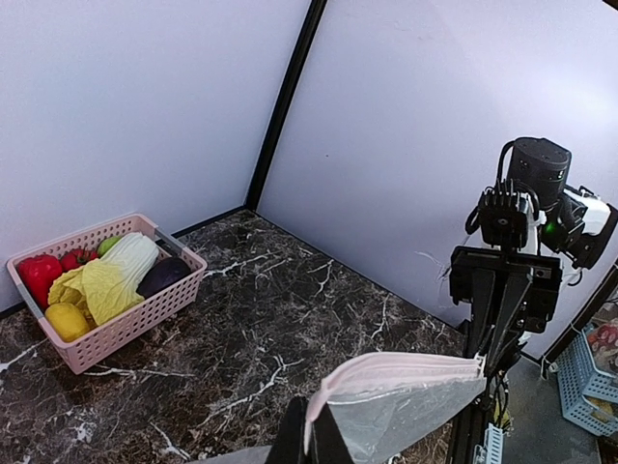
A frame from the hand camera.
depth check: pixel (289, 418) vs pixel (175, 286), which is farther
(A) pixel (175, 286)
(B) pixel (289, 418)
(A)

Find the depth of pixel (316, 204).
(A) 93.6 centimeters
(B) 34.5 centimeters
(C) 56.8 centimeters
(A)

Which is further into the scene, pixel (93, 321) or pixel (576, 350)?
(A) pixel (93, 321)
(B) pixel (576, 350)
(B)

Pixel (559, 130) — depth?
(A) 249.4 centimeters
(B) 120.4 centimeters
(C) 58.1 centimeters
(C)

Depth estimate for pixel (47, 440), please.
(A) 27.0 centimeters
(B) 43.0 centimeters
(A)

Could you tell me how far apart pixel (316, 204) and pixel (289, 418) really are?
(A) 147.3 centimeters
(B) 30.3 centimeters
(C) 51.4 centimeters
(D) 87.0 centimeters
(D)

